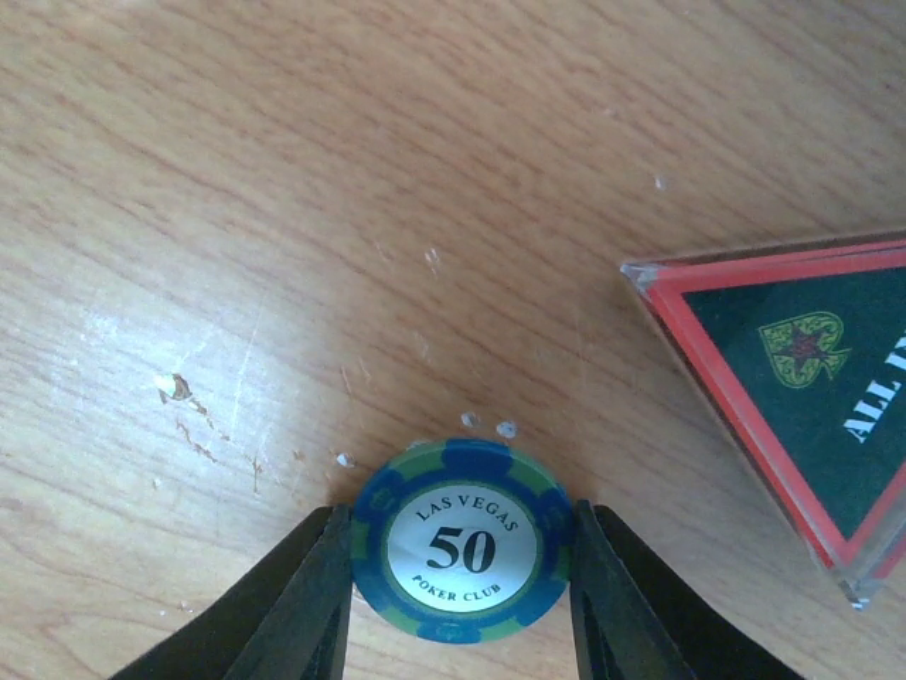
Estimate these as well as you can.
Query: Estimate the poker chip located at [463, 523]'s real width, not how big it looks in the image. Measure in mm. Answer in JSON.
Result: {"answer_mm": 35}
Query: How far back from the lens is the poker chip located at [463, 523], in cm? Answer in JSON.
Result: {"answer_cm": 8.6}
